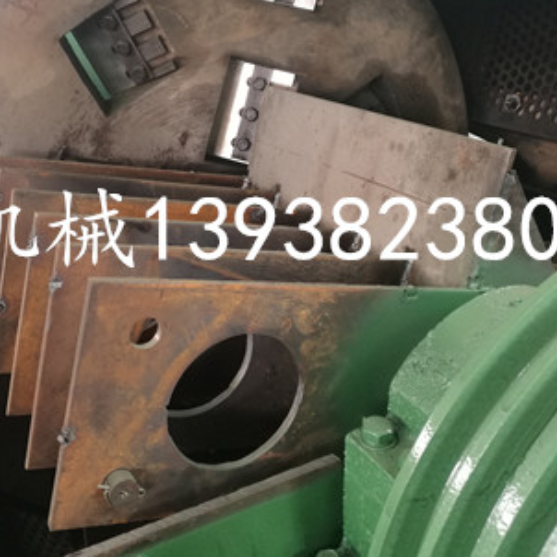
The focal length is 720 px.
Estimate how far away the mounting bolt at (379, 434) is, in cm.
57.7
